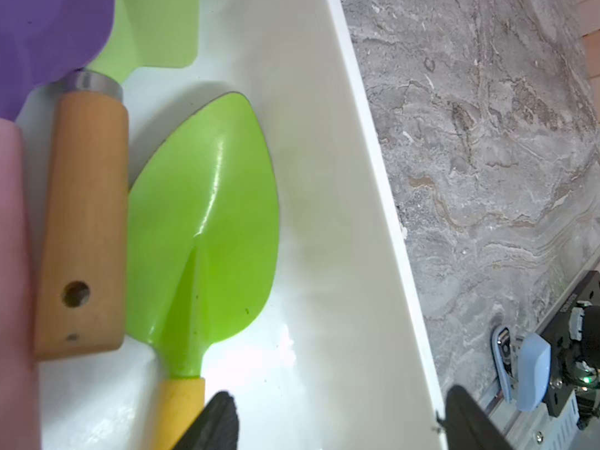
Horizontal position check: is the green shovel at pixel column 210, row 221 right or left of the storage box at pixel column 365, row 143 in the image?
Left

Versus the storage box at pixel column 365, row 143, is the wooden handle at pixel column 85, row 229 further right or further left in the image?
Left

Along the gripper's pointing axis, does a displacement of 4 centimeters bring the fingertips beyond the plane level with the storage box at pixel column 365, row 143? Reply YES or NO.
NO

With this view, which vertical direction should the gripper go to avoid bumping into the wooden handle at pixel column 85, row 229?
Down

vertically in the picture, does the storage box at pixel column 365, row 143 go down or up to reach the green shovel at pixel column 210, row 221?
Down

